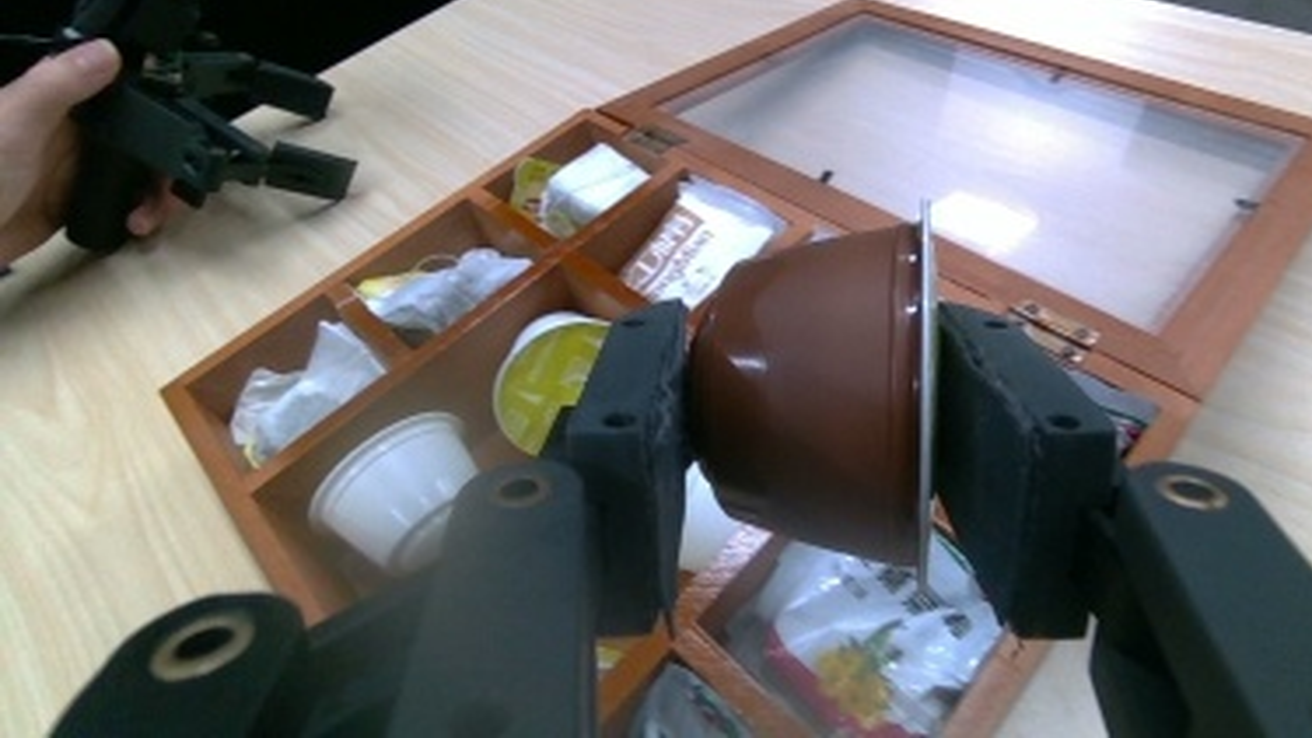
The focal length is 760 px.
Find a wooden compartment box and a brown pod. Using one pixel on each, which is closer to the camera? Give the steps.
Wooden compartment box: pixel (1131, 190), depth ≈ 31.6 cm
Brown pod: pixel (806, 348), depth ≈ 8.9 cm
Depths: 8.9 < 31.6
Closer to the camera: brown pod
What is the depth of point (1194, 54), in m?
0.39
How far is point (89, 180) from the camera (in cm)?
37.5
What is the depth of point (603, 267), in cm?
28.5
